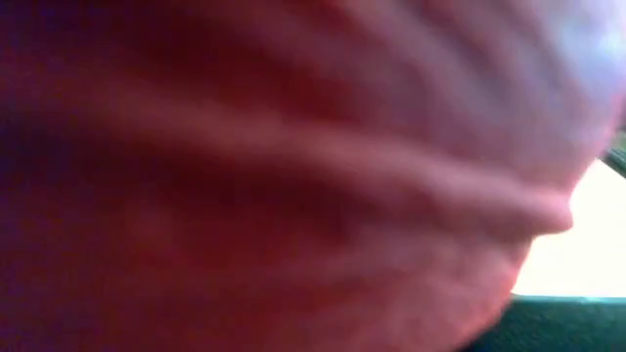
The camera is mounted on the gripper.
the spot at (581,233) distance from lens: 436 mm
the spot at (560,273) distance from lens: 393 mm
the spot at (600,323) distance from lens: 34 mm
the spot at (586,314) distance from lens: 34 mm
